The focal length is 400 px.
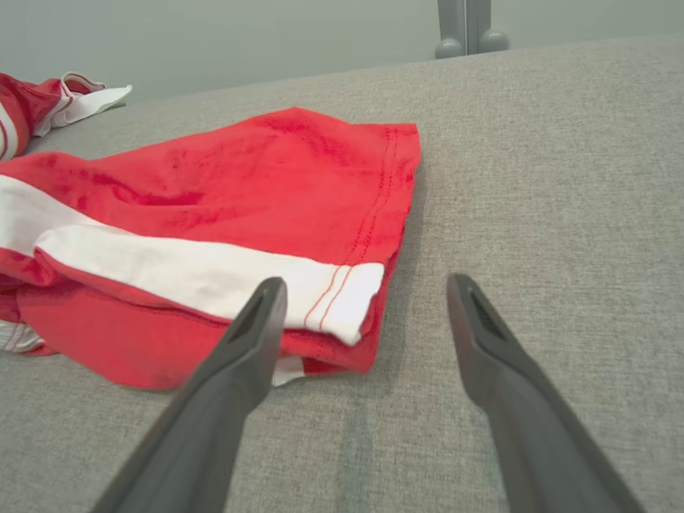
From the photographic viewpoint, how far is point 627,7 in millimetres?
516

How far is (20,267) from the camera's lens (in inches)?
6.78

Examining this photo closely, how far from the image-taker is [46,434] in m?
0.189

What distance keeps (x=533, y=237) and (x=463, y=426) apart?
0.301 feet

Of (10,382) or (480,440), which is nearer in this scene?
(480,440)

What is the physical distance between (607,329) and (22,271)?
0.793 feet

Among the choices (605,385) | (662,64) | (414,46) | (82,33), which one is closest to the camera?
(605,385)

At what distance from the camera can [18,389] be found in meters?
0.210

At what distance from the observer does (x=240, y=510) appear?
148 millimetres

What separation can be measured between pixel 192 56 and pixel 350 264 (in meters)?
0.698

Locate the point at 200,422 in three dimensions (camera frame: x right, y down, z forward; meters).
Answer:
(-0.024, 0.028, 0.068)

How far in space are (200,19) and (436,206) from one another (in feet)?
2.043

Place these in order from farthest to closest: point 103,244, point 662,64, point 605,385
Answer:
1. point 662,64
2. point 103,244
3. point 605,385

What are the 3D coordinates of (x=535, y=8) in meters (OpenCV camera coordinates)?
(0.270, -0.346, 0.545)

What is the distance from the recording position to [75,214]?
188mm

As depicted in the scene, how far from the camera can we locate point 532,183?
203 mm

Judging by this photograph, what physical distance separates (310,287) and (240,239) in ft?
0.157

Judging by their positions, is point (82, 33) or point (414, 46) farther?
point (82, 33)

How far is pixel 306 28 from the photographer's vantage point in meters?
0.621

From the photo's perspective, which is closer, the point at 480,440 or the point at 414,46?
the point at 480,440

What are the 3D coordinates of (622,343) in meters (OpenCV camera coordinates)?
(0.105, 0.033, 0.146)

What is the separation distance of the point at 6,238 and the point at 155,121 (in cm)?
23.3

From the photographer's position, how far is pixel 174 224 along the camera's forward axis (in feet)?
0.598
